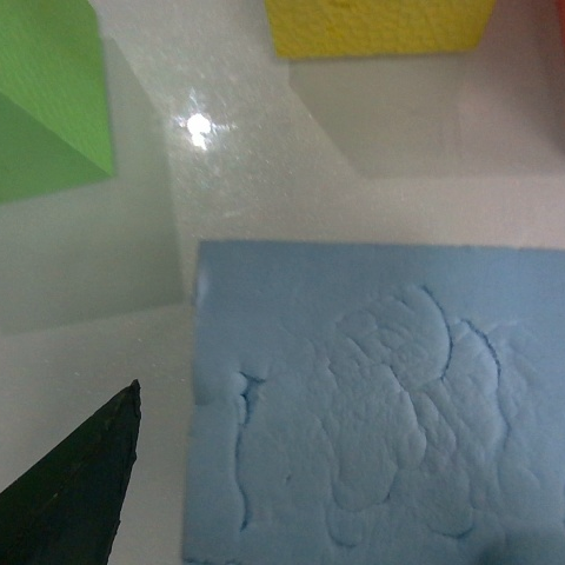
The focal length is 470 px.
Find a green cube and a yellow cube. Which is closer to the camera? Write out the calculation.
Green cube: pixel (6, 118), depth ≈ 11.3 cm
Yellow cube: pixel (308, 28), depth ≈ 13.6 cm
Comparison: 11.3 < 13.6
Answer: green cube
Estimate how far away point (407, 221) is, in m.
0.147
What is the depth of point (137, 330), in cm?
15.3
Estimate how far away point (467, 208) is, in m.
0.145
